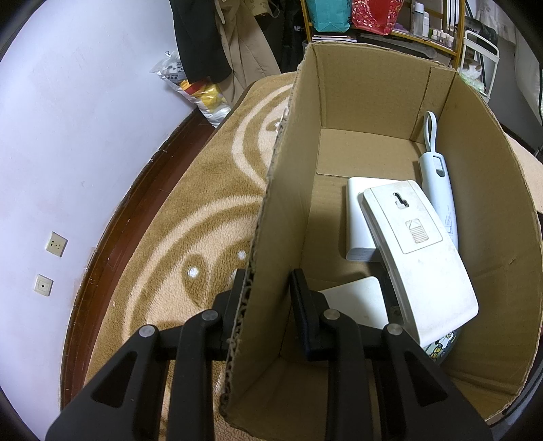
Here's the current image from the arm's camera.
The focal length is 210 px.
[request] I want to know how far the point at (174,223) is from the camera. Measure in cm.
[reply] ~22.7 cm
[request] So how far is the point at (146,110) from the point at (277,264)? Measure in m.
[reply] ~1.003 m
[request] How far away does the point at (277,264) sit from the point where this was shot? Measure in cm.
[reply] ~9.1 cm
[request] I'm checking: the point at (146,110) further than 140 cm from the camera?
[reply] No
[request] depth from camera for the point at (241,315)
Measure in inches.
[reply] ~2.5 in
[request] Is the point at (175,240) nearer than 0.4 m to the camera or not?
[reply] Yes
